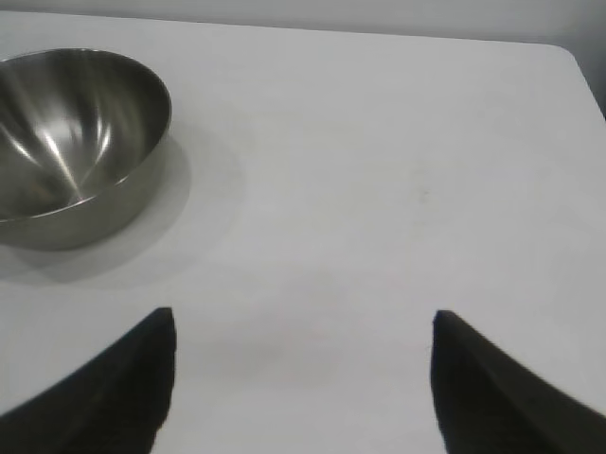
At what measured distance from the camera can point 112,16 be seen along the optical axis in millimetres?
711

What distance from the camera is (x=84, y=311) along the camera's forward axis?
36.9 centimetres

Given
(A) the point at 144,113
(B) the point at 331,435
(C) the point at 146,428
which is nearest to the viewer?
(C) the point at 146,428

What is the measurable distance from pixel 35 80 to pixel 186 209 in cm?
18.9

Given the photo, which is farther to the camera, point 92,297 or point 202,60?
point 202,60

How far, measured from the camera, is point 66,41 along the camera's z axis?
0.63 metres

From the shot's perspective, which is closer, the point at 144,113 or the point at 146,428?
the point at 146,428

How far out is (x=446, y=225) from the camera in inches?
16.89

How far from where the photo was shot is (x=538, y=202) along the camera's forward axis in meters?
0.45

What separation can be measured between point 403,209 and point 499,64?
28.3 centimetres

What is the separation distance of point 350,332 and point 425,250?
10.2cm

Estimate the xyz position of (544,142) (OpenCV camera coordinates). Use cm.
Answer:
(24.6, -7.7, 50.5)

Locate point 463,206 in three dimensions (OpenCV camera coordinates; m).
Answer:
(0.144, -0.009, 0.444)

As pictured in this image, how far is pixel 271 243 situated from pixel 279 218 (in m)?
0.03

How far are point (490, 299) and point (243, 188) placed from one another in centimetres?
23.4

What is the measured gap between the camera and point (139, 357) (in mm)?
97

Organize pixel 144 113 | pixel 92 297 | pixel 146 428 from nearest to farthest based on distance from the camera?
pixel 146 428, pixel 92 297, pixel 144 113

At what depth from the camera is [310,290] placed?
0.38 metres

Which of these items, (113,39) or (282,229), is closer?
(282,229)

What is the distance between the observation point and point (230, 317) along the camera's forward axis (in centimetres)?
36.7

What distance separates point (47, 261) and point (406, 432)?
30.5 cm

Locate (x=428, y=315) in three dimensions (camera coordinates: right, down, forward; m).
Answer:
(0.093, 0.075, 0.370)

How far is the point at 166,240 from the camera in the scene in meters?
0.41
